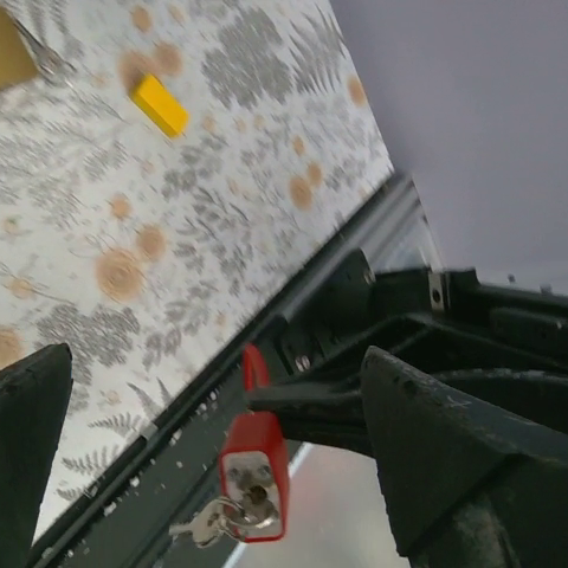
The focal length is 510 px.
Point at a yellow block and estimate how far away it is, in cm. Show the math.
Pixel: (155, 101)
Endpoints: (140, 85), (183, 128)
Apparent span = √((183 - 140)² + (128 - 85)²) = 61 px
True span ≈ 5.0 cm
Depth = focal length × true span / apparent span = 510 × 5.0 / 61 = 41.8 cm
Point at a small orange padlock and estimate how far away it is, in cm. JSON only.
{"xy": [252, 454], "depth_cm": 16.2}
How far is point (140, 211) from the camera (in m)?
0.412
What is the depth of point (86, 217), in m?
0.379
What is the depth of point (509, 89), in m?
0.632
